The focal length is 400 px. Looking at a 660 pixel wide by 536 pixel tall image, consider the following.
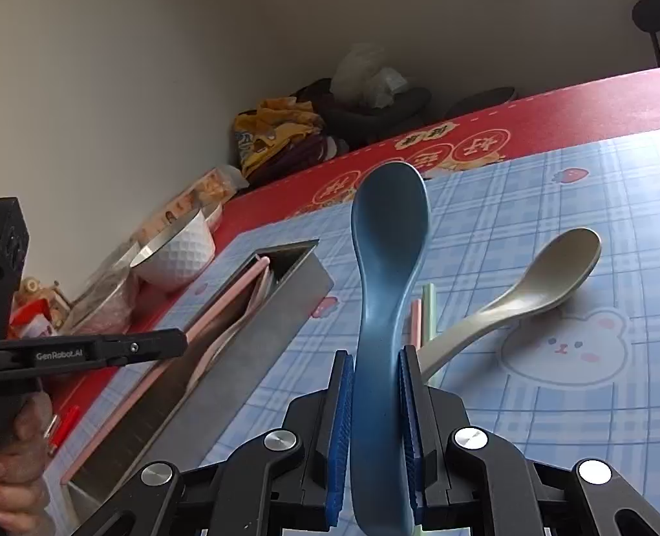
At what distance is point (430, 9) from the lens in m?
1.021

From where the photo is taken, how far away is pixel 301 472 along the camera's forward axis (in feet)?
0.239

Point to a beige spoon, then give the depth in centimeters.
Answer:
(516, 305), 18.1 centimeters

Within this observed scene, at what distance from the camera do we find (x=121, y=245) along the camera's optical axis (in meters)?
0.862

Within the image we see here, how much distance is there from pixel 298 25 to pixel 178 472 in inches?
59.60

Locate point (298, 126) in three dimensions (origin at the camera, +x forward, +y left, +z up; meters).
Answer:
(1.027, 0.090, 0.379)

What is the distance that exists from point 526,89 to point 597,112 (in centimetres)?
86.1

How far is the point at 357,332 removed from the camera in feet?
0.864

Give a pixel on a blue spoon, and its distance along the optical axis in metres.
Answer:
(387, 253), 0.148 metres

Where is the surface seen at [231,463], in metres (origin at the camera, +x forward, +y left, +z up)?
(0.072, 0.021, -0.039)

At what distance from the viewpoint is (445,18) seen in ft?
3.341

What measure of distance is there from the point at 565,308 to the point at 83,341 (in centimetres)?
24.7

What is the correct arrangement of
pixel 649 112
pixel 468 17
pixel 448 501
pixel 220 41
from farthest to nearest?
1. pixel 220 41
2. pixel 468 17
3. pixel 649 112
4. pixel 448 501

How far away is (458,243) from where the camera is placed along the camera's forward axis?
0.281 m

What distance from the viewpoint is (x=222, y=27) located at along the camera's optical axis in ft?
3.744

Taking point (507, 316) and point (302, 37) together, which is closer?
point (507, 316)

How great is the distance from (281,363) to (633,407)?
225 millimetres

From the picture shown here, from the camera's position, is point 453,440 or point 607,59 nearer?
point 453,440

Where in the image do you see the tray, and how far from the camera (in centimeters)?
[251,350], 27.0 centimeters

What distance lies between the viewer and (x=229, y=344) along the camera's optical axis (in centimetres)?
25.6
